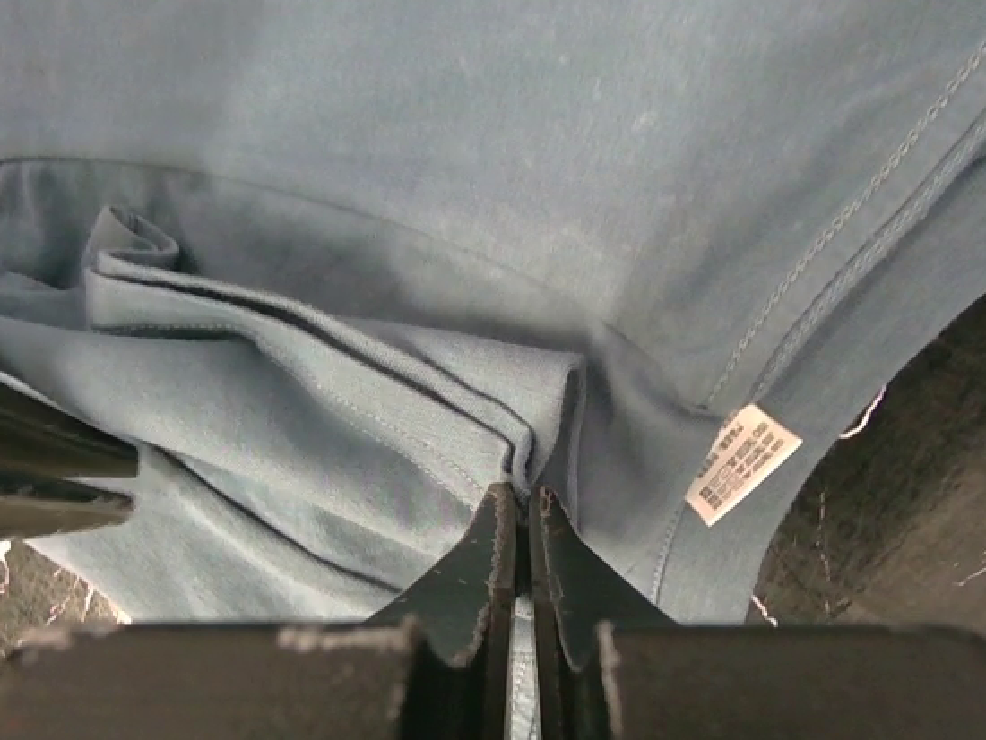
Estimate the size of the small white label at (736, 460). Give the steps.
True size ≈ 2.5 cm
Opposite edges: (693, 504), (776, 421)
Apparent size = sqrt((776 - 693)^2 + (504 - 421)^2) = 117 px
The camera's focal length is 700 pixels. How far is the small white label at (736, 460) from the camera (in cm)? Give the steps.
Depth = focal length * true size / apparent size = 700 * 2.5 / 117 = 15.0 cm
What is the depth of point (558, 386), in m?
0.142
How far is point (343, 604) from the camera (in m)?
0.182
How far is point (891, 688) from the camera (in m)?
0.032
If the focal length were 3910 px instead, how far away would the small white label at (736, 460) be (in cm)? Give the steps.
Depth = focal length * true size / apparent size = 3910 * 2.5 / 117 = 83.5 cm
